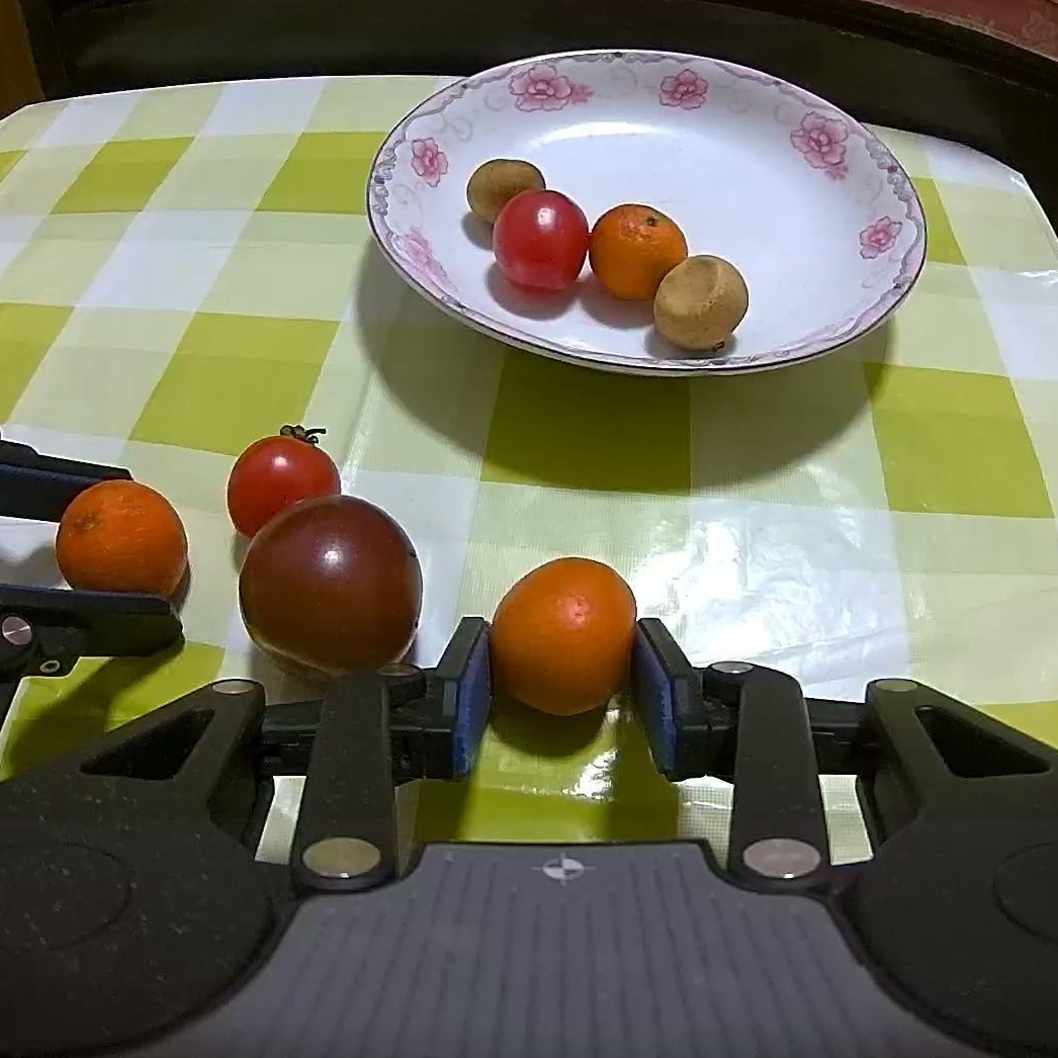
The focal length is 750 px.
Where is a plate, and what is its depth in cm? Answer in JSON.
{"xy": [903, 199], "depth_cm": 22.6}
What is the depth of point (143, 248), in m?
0.26
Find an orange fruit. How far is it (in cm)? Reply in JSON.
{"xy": [564, 636], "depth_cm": 13.2}
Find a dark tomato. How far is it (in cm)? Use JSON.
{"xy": [332, 586], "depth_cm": 14.2}
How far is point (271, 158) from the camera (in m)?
0.29
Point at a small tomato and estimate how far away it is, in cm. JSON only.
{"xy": [283, 485], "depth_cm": 17.3}
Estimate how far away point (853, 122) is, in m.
0.25
